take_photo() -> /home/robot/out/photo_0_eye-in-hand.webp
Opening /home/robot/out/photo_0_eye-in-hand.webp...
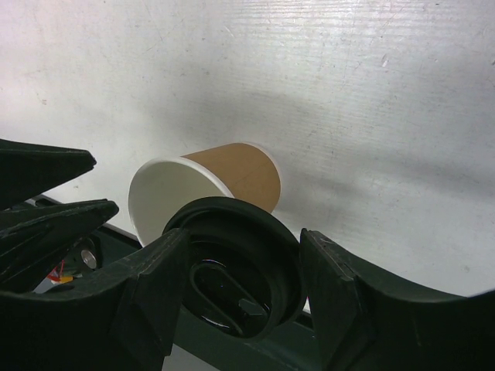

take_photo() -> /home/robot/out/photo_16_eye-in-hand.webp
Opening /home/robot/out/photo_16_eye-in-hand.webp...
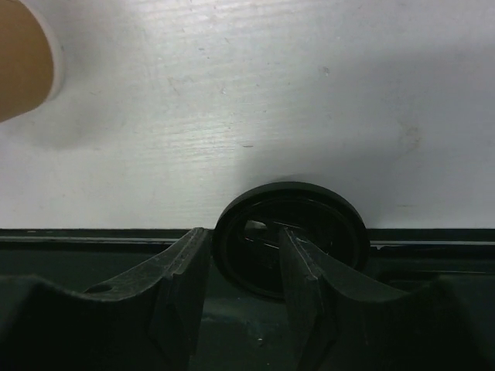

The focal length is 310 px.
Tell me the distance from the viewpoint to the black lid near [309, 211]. Somewhere near 16.3 centimetres.
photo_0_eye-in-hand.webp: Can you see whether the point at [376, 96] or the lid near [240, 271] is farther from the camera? The point at [376, 96] is more distant.
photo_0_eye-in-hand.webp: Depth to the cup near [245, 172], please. About 19.1 centimetres from the camera.
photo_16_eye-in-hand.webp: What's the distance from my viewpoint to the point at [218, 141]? 17.9 centimetres.
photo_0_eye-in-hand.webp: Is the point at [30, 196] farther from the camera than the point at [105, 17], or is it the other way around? The point at [105, 17], I'd say.
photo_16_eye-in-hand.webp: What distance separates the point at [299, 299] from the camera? Maybe 10.4 centimetres.
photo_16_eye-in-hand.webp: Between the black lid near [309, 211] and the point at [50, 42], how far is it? About 16.7 centimetres apart.
